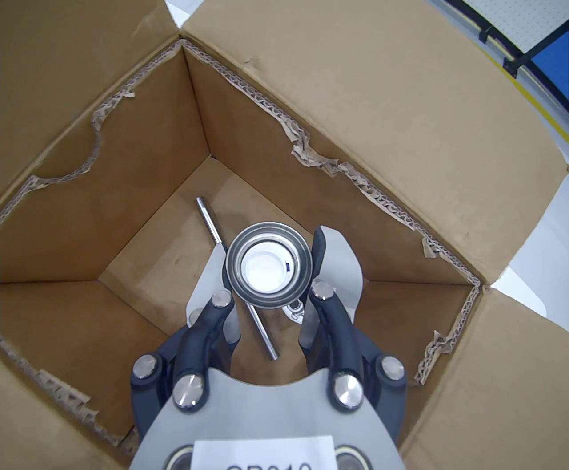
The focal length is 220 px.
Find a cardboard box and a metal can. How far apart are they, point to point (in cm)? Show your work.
Cardboard box: pixel (362, 118), depth ≈ 15.6 cm
Metal can: pixel (269, 260), depth ≈ 11.1 cm
Offset in the image plane ≈ 12.2 cm
Depth offset = 15.6 − 11.1 = 4.5 cm
Total distance = √(offset in the image plane² + depth offset²) = √(12.2² + 4.5²) = 13.0 cm
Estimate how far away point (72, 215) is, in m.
0.17
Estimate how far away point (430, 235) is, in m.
0.16
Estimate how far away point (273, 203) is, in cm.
30.2
